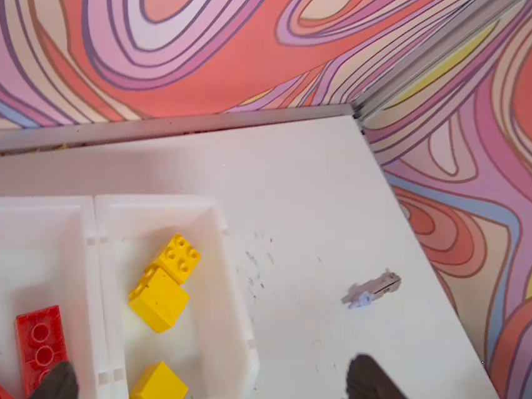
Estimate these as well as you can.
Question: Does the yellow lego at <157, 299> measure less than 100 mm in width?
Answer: Yes.

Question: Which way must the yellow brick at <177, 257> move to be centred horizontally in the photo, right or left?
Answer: Right.

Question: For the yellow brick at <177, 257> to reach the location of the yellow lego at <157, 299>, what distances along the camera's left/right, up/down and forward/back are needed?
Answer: 17 mm to the left; 30 mm down; 18 mm back.

